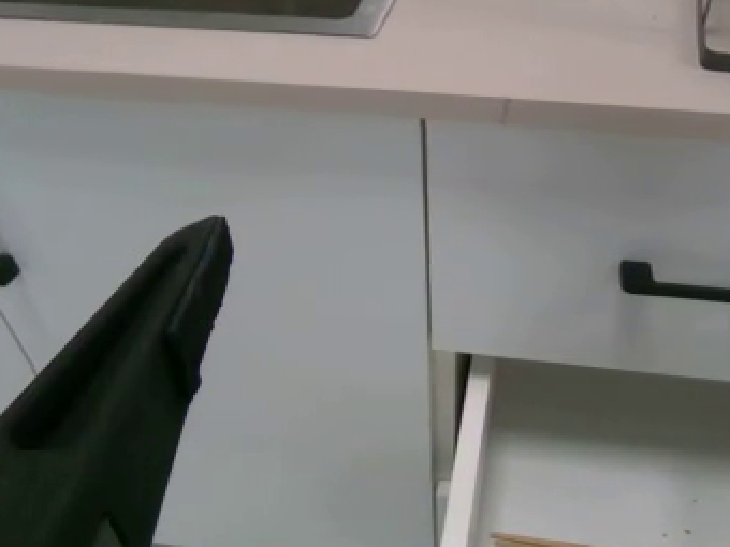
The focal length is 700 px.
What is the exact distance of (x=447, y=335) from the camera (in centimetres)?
55.0

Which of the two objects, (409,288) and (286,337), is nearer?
(409,288)

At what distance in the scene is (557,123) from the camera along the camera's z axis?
391 millimetres

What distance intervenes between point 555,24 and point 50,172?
370 millimetres

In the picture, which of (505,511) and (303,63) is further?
(505,511)

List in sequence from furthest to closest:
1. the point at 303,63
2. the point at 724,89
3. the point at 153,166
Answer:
the point at 153,166 → the point at 303,63 → the point at 724,89

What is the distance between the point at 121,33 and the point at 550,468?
0.52m

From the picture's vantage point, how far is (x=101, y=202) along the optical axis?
54.1cm

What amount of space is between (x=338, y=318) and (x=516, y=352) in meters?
0.14

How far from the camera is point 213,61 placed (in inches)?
17.54

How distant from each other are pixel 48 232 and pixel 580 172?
407mm

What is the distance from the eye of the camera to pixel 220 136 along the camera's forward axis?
47.3 cm

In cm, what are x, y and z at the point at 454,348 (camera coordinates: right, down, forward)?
(7.2, 6.0, 55.7)

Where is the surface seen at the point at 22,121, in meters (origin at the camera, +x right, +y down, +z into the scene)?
(-0.229, -0.103, 0.507)

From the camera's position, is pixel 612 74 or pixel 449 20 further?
pixel 449 20

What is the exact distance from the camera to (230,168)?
19.26 inches

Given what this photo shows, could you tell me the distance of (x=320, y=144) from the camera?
458 millimetres

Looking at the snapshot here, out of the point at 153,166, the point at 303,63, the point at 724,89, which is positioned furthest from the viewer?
the point at 153,166

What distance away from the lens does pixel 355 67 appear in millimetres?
430

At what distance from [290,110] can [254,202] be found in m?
0.08

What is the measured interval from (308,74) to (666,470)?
505 mm

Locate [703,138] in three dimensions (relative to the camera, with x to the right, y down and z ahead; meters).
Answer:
(0.189, -0.076, 0.375)

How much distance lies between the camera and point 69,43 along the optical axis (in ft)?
1.57
